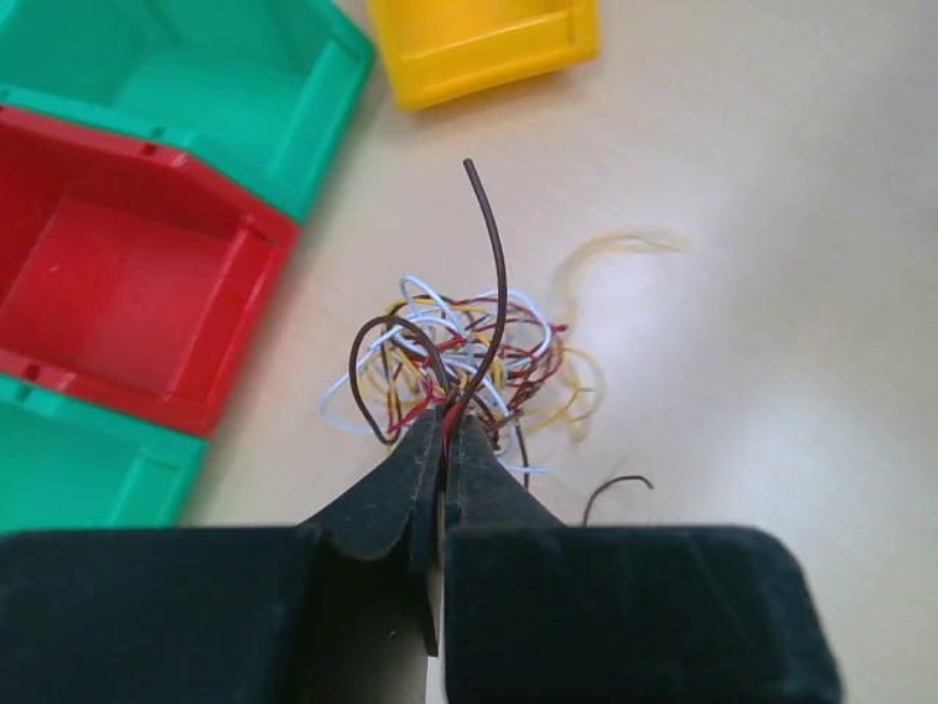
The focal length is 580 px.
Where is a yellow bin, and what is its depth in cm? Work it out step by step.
Pixel: (447, 50)
Edges: (381, 55), (595, 55)
Size in the image = 595 - 381 = 214 px
Physical size ≈ 12.0 cm
Depth = focal length × physical size / size in the image = 580 × 12.0 / 214 = 32.5 cm
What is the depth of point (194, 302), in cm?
32.7
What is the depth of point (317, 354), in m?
0.317
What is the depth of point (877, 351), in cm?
29.3
